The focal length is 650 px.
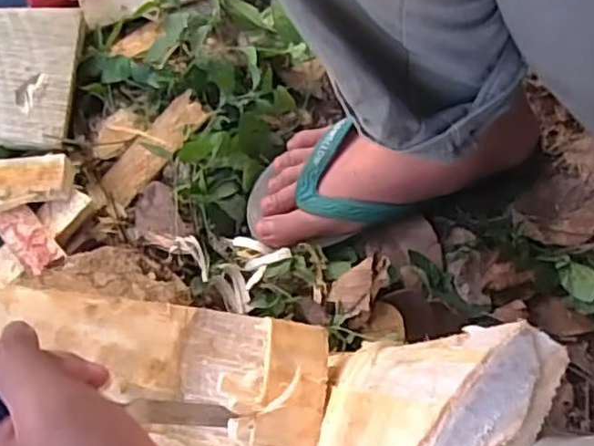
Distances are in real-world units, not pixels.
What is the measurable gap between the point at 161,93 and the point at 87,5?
0.127 m

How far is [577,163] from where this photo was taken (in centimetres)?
56.6

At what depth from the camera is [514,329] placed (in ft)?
0.755

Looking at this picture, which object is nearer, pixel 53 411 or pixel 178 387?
pixel 53 411

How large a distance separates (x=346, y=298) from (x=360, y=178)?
10.0cm

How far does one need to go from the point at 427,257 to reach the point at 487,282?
0.055m

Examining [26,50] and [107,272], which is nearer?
[107,272]

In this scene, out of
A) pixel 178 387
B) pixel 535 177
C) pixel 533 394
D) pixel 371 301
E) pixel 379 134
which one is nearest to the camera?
pixel 533 394

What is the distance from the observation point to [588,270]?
0.540m

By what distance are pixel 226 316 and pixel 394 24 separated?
202 mm

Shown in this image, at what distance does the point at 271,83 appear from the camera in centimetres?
59.9

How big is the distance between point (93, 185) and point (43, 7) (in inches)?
6.86

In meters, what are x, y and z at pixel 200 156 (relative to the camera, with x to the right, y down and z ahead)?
(-0.085, -0.059, 0.569)

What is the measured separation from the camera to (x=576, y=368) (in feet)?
1.730

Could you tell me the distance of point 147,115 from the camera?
0.603 meters

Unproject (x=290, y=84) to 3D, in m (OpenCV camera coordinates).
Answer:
(-0.007, -0.133, 0.626)

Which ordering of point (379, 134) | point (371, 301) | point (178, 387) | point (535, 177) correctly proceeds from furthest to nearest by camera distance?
point (535, 177)
point (371, 301)
point (379, 134)
point (178, 387)

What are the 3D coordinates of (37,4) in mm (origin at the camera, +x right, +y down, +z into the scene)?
(-250, -212, 609)

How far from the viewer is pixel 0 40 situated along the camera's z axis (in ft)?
1.884

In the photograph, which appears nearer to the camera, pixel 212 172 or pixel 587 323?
pixel 587 323

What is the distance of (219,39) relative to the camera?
63.2cm

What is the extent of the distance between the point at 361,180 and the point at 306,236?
0.066 m

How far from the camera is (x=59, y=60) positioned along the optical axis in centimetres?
58.5
